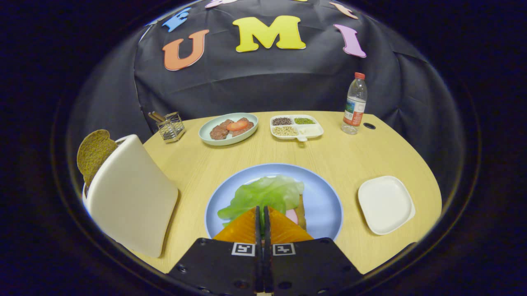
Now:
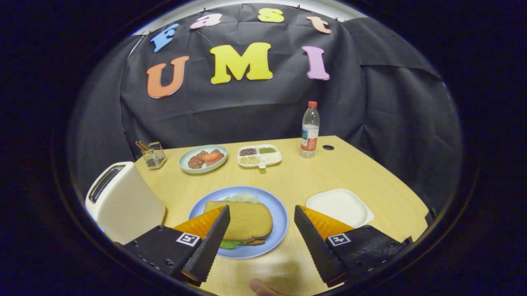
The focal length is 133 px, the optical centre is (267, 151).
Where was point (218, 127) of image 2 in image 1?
[246, 96]
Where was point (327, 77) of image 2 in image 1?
[363, 55]
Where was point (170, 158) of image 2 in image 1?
[190, 129]
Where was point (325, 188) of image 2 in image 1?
[373, 172]
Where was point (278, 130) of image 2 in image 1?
[312, 102]
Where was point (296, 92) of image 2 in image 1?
[332, 64]
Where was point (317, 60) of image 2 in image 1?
[352, 38]
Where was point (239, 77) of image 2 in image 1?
[267, 45]
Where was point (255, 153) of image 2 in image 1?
[291, 123]
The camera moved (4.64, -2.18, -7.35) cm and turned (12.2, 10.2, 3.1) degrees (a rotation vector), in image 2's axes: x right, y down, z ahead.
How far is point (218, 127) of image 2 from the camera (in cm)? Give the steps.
Same point in image 1: (246, 96)
Lens distortion: too large to triangulate
Depth ≈ 73.0 cm
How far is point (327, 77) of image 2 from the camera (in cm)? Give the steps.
Same point in image 1: (363, 55)
Lens distortion: too large to triangulate
Depth ≈ 67.2 cm
